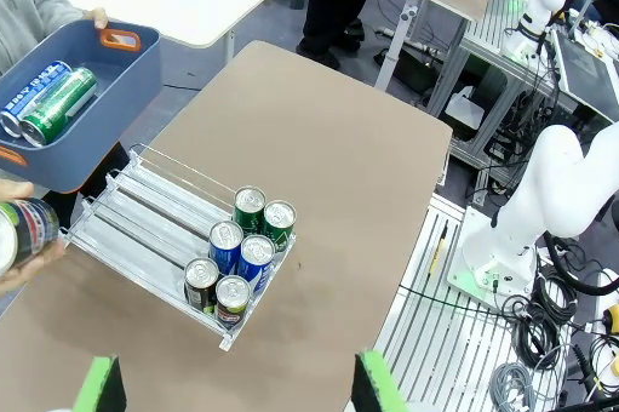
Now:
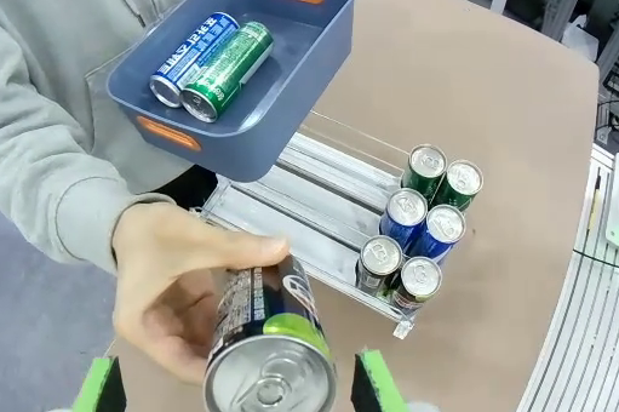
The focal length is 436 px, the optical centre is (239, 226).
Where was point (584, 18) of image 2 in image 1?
[470, 89]
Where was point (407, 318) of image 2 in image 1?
[229, 331]
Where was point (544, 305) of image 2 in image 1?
[365, 331]
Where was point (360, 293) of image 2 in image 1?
[190, 308]
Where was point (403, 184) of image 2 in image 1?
[233, 219]
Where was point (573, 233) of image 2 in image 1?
[400, 271]
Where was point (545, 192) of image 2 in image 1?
[375, 234]
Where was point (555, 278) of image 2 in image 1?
[378, 308]
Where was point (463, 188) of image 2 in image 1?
[277, 222]
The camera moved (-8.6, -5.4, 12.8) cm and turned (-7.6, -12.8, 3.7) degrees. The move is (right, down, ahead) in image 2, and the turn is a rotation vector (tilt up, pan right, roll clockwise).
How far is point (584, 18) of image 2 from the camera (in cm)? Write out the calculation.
In image 1: (470, 89)
Lens distortion: too large to triangulate
Depth ≈ 141.3 cm
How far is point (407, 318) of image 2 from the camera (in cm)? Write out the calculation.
In image 1: (229, 331)
Lens distortion: too large to triangulate
Depth ≈ 58.1 cm
